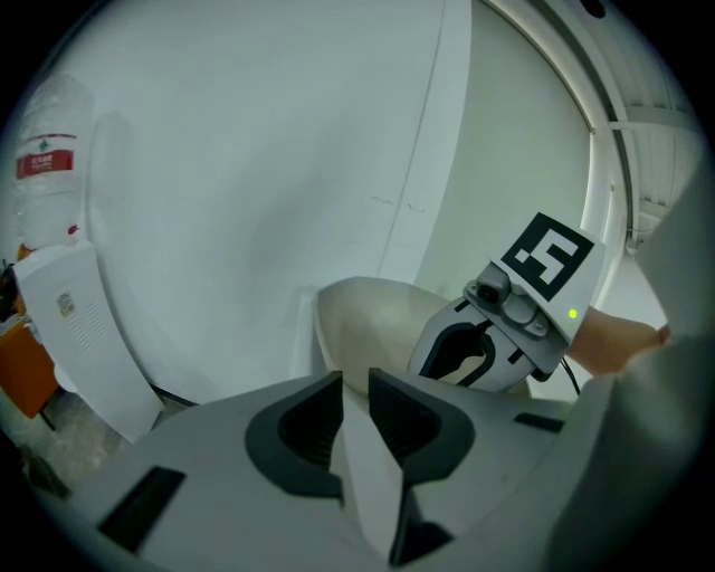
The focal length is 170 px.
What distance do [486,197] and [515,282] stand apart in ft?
1.908

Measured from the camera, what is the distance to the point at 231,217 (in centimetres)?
27.6

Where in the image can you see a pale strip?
[374,482]

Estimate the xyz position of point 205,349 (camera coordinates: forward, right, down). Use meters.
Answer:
(0.387, -0.459, 0.189)

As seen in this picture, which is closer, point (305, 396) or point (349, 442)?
point (305, 396)

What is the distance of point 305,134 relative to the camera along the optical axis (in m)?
0.240

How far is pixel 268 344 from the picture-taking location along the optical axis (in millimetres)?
404

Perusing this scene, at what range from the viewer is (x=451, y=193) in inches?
17.95

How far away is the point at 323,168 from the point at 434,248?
0.411 m

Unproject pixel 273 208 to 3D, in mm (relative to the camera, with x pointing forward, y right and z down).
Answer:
(286, -162, -150)

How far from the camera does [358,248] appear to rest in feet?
1.130

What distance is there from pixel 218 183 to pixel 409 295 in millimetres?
456

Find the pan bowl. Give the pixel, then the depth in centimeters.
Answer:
(369, 318), 31.8 centimeters

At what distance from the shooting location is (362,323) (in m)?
0.309

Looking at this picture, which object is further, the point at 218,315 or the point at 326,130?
the point at 218,315

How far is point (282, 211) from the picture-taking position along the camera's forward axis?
292mm

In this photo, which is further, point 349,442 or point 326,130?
point 326,130

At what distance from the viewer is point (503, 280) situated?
0.103m

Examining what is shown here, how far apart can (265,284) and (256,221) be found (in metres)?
0.133
